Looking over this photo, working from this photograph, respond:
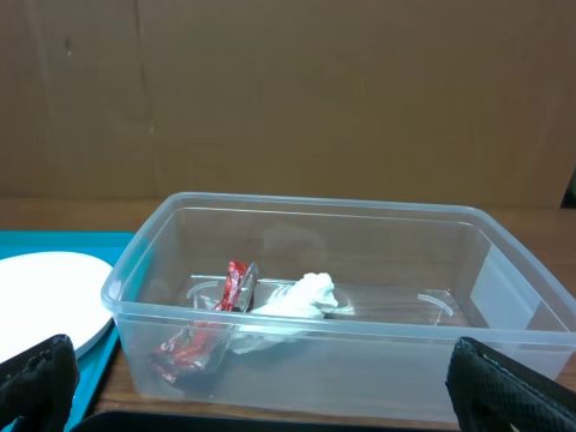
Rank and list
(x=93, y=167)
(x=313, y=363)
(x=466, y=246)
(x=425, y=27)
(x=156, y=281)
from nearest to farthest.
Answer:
(x=313, y=363)
(x=156, y=281)
(x=466, y=246)
(x=425, y=27)
(x=93, y=167)

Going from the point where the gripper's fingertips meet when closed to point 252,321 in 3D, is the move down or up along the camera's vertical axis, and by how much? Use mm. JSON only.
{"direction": "down", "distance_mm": 31}

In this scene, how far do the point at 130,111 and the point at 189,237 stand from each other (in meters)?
0.269

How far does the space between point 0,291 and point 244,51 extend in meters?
0.420

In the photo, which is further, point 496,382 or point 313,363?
point 313,363

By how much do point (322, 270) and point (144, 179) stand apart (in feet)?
1.128

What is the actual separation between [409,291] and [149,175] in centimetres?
42.4

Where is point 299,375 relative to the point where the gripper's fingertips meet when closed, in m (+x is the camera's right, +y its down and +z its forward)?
(0.015, 0.077, 0.178)

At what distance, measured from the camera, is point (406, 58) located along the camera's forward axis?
562 mm

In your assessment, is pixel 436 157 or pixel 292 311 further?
pixel 436 157

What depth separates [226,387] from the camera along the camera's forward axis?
284 millimetres

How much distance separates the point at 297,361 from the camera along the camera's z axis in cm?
26.6

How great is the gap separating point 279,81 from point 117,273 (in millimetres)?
394

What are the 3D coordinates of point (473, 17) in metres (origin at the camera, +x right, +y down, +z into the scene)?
(0.252, -0.271, 0.545)

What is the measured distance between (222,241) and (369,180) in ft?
1.024

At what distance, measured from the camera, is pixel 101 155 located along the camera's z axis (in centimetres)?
59.2

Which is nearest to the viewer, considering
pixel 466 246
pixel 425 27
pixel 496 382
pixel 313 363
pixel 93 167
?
pixel 496 382

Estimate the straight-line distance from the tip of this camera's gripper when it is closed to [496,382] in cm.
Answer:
5.0

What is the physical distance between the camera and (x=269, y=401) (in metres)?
0.290

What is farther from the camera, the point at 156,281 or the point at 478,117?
the point at 478,117

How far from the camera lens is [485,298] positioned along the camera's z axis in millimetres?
371

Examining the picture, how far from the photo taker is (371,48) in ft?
1.814

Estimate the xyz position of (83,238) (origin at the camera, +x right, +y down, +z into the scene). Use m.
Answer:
(-0.261, 0.028, 0.478)

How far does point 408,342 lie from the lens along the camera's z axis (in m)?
0.249

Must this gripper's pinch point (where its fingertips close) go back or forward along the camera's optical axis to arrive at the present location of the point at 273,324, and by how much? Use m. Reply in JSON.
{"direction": "forward", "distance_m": 0.148}

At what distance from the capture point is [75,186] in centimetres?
61.2

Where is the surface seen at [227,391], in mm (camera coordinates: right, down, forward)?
(-45, 131, 287)
